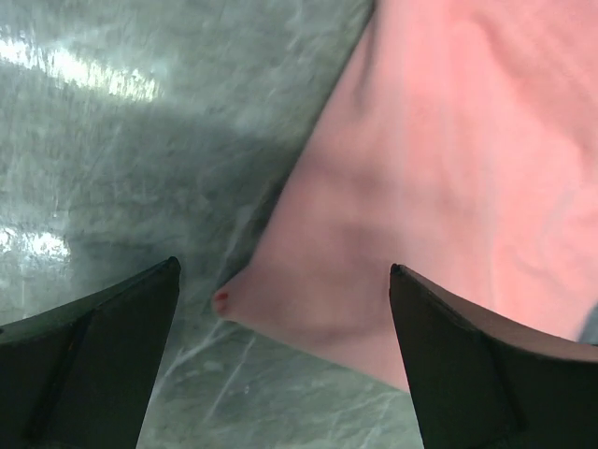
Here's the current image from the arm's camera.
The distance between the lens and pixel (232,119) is 6 inches.
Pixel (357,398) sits 8 inches from the camera.
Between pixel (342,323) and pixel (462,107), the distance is 4 inches.
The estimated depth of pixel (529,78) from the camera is 7 inches.
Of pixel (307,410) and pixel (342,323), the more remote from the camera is pixel (307,410).
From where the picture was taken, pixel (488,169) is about 7 inches away.
